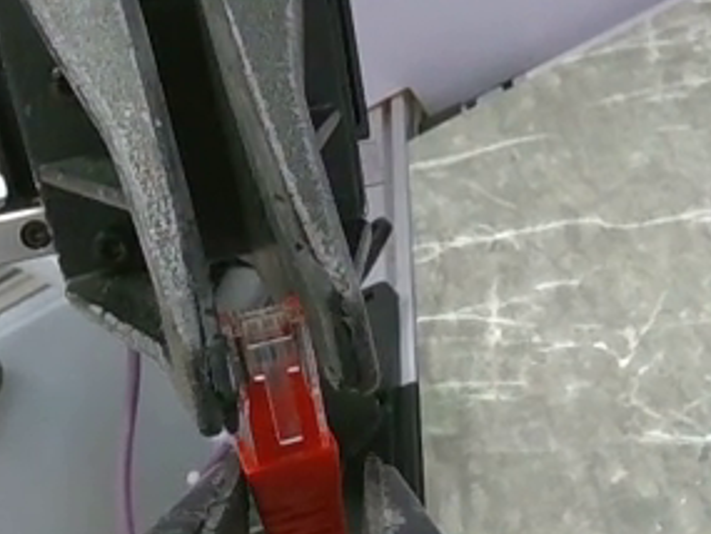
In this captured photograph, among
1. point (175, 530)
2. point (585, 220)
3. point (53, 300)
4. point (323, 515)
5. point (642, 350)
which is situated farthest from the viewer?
point (53, 300)

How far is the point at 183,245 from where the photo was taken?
0.12 m

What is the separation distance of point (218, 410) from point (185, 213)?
0.03 meters

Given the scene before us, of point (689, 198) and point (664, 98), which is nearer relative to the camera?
point (689, 198)

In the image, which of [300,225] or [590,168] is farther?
[590,168]

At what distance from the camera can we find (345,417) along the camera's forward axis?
537 mm

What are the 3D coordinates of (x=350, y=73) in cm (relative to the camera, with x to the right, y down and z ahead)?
(-0.1, -3.7, 19.3)

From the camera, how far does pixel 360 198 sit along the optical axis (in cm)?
19.5

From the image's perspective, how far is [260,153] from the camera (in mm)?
134

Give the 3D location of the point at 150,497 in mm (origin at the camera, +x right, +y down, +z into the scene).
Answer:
(-136, 153, 639)

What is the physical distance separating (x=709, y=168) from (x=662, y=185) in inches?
1.04

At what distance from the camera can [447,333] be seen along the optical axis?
0.58 meters

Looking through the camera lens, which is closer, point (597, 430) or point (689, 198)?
point (597, 430)

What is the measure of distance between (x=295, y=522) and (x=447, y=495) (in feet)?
1.23

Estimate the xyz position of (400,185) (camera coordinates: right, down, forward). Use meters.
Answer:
(0.031, -0.055, 0.692)

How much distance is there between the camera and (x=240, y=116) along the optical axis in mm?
139

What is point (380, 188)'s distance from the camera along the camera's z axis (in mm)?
702

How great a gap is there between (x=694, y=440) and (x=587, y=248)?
0.14 meters

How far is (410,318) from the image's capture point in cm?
60.3

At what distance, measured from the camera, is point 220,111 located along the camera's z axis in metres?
0.15

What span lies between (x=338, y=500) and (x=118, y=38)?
72 millimetres

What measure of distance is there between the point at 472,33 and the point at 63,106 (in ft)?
1.90

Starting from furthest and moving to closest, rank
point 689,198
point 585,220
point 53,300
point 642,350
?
point 53,300
point 585,220
point 689,198
point 642,350
